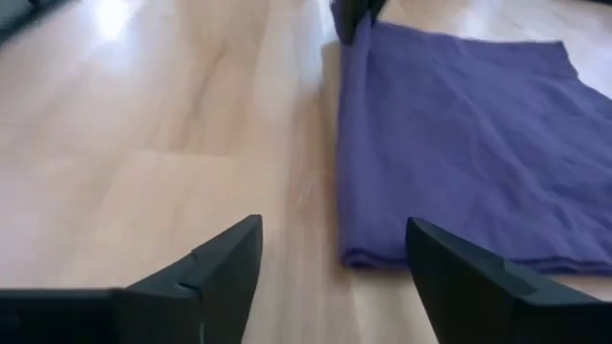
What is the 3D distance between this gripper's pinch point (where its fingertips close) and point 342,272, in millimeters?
18

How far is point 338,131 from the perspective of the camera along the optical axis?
167mm

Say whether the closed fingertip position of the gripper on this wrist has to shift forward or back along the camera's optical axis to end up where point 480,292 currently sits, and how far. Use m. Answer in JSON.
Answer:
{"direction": "back", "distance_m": 0.042}

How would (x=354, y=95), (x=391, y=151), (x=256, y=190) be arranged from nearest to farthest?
(x=256, y=190) < (x=391, y=151) < (x=354, y=95)

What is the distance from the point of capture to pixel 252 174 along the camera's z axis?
0.459 ft

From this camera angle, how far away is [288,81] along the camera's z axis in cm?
20.0

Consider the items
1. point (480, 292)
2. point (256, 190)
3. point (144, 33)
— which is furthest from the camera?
point (144, 33)

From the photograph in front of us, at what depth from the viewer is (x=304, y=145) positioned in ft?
0.520

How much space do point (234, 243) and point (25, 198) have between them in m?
0.093

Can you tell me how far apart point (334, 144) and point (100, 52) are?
15.8 centimetres

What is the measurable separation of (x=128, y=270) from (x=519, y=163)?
0.185 meters

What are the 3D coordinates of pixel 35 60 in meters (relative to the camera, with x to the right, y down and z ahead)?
(-0.154, -0.064, 0.176)

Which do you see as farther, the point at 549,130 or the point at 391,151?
the point at 549,130

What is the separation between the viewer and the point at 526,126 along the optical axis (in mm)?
191

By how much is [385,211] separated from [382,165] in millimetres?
29

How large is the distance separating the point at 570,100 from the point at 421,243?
21.0 cm

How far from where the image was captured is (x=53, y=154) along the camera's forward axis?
0.131 m

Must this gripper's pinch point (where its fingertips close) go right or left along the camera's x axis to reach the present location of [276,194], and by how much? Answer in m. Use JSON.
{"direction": "left", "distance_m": 0.023}

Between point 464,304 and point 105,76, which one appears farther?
point 105,76

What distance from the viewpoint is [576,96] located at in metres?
0.227

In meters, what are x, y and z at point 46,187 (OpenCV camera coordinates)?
(-0.101, 0.006, 0.119)

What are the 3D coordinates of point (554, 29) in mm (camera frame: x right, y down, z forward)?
(301, -175, 375)

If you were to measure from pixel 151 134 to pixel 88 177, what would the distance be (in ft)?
0.111

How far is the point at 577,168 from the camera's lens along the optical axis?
0.168 metres

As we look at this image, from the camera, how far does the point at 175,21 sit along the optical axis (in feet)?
0.775

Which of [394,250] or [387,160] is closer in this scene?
[394,250]

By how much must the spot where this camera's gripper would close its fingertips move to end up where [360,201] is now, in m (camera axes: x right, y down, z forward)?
(0.012, -0.007, 0.018)
